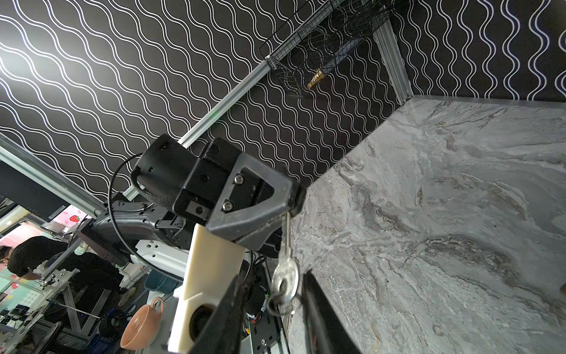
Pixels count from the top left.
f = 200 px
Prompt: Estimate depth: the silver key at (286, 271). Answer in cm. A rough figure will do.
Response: 9 centimeters

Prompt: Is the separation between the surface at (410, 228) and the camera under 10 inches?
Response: No

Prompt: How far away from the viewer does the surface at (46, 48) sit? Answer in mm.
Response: 460 millimeters

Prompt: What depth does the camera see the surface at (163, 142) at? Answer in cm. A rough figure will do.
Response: 22 centimeters

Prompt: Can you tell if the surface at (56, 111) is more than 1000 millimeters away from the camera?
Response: No

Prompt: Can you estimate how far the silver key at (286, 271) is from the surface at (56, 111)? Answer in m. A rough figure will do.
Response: 0.72 meters

